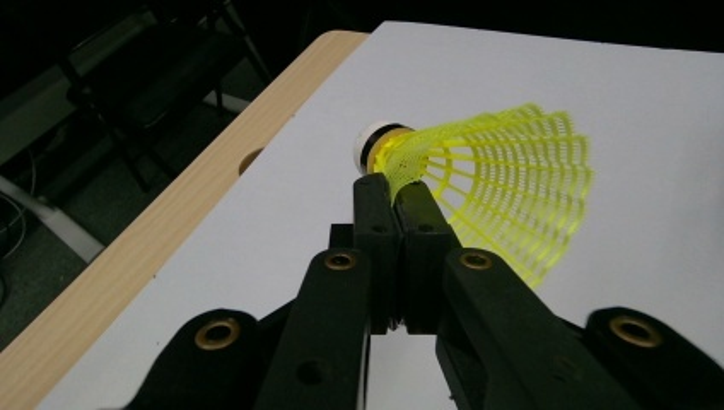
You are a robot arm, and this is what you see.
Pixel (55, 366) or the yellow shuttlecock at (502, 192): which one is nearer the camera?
The yellow shuttlecock at (502, 192).
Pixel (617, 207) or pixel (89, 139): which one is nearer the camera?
Pixel (617, 207).
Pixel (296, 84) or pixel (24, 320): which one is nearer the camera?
Pixel (296, 84).
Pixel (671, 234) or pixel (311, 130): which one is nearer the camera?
Pixel (671, 234).
